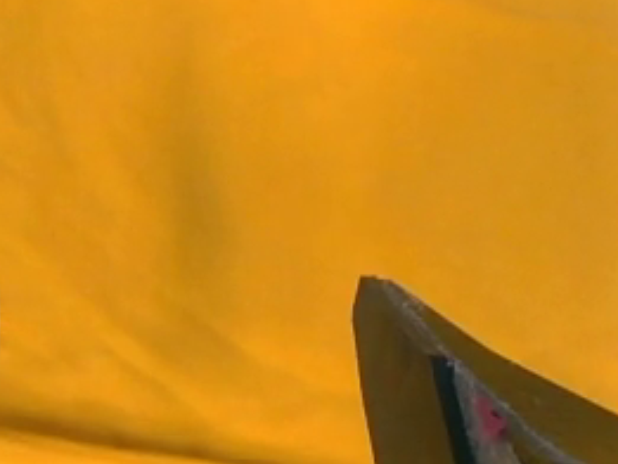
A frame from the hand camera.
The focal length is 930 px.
How distant is pixel (x=174, y=325) from pixel (x=515, y=121), in cm?
=> Approximately 11.6 cm.
How far back from the lens is pixel (x=13, y=183), in cm?
=> I'd say 25.5 cm.
Report the depth value at pixel (x=304, y=446). Answer in cm.
=> Around 27.0 cm.
What depth does the camera see pixel (x=567, y=79) at, in cm?
=> It's roughly 28.3 cm from the lens.
how far between pixel (x=282, y=126) and pixel (x=223, y=275)
Answer in cm.
=> It comes to 4.6 cm.
